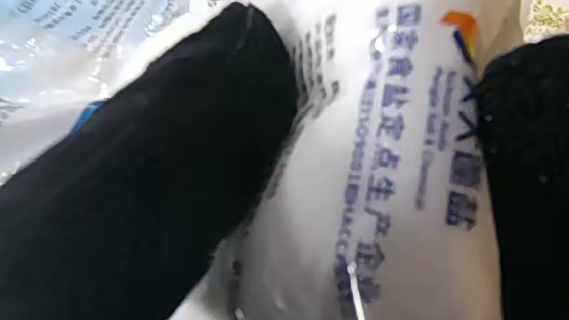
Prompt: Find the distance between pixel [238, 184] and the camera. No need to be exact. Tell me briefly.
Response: Approximately 83mm.

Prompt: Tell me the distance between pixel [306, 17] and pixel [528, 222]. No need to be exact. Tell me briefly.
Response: Approximately 47mm.

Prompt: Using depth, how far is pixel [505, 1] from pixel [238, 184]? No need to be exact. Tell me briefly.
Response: My estimate is 50mm.

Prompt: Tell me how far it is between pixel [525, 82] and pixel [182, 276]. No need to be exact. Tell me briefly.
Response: ~52mm

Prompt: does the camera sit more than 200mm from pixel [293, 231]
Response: No.

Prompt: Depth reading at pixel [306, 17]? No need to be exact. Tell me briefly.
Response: It's about 92mm away.

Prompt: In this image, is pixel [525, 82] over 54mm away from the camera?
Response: Yes.

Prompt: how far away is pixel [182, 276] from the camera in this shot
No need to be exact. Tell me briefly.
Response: About 74mm.

